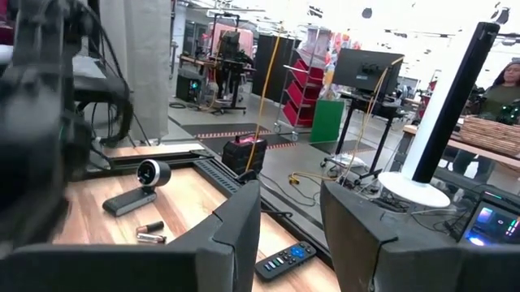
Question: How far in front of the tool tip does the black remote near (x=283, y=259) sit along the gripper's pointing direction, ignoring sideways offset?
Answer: Only counting the approach direction, the black remote near (x=283, y=259) is forward of the fingertip plane by 0.279 meters.

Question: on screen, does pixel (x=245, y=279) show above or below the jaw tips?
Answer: Pixel (x=245, y=279) appears below the jaw tips in the photo.

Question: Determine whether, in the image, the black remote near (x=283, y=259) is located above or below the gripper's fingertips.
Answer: In the image, the black remote near (x=283, y=259) is below the gripper's fingertips.

